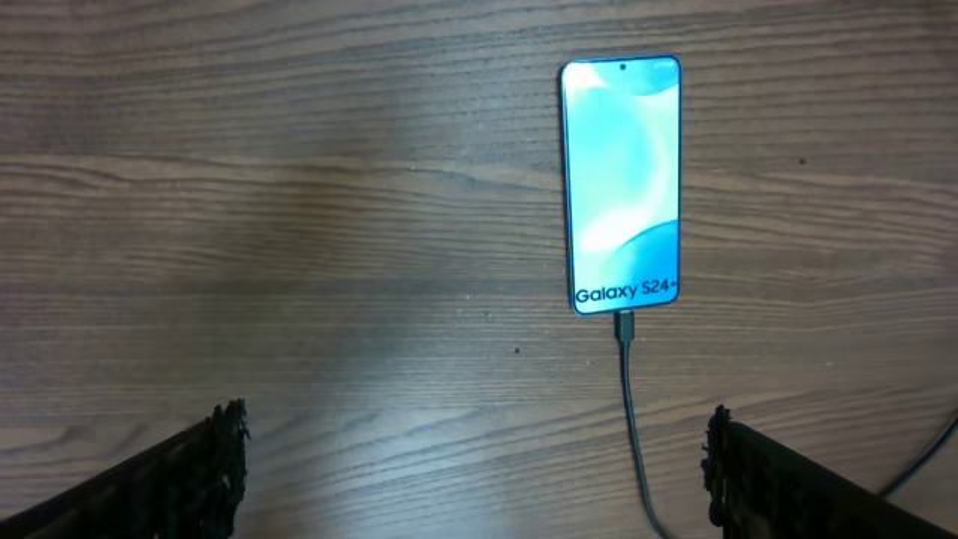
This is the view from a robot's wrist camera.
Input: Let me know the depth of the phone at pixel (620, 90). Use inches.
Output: 11.4 inches
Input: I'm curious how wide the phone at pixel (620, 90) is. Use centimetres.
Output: 7.5 centimetres
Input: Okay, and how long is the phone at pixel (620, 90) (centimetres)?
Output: 15.6 centimetres
